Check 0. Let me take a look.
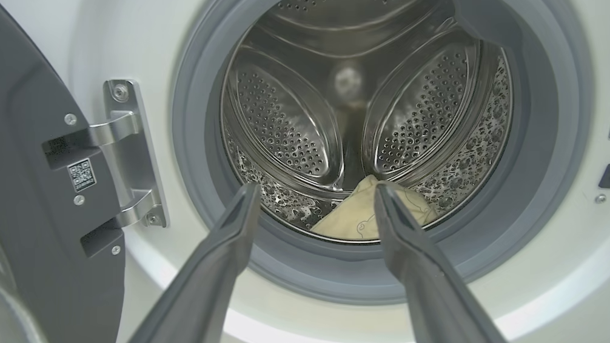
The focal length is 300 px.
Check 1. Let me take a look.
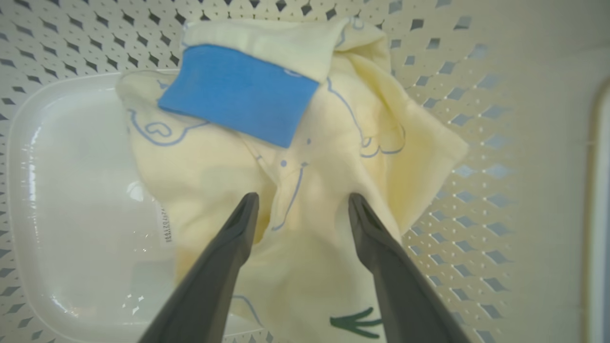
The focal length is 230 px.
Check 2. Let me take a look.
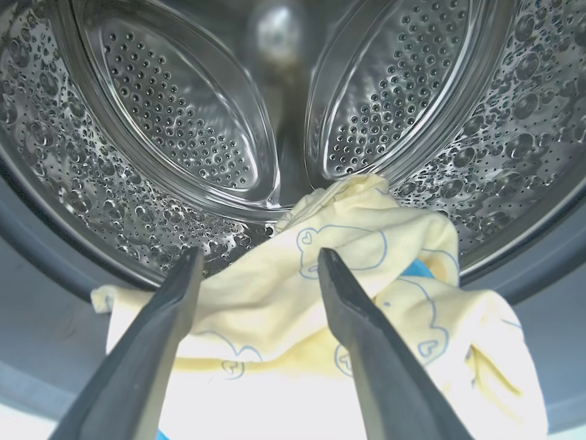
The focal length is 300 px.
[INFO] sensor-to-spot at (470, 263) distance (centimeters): 19.9
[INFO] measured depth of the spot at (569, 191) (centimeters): 16.6
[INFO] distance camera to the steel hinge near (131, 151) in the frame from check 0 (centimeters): 25.0
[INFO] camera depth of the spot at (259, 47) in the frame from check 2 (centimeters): 31.2
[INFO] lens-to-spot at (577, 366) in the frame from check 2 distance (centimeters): 13.0
